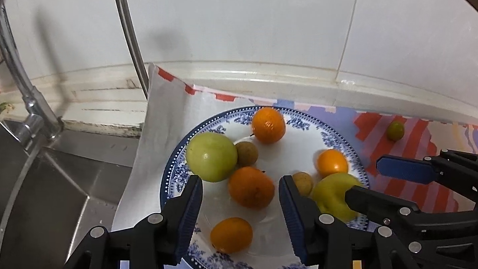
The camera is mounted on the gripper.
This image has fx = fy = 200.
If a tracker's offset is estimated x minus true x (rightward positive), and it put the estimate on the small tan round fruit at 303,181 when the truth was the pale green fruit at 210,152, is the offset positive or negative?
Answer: Positive.
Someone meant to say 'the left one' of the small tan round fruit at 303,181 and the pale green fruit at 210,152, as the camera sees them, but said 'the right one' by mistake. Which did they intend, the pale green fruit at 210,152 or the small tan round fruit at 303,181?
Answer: The pale green fruit.
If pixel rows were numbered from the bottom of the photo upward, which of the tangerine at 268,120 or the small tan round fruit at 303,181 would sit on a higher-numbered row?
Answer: The tangerine.
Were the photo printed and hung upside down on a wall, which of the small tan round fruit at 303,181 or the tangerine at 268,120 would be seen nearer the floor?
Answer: The tangerine.
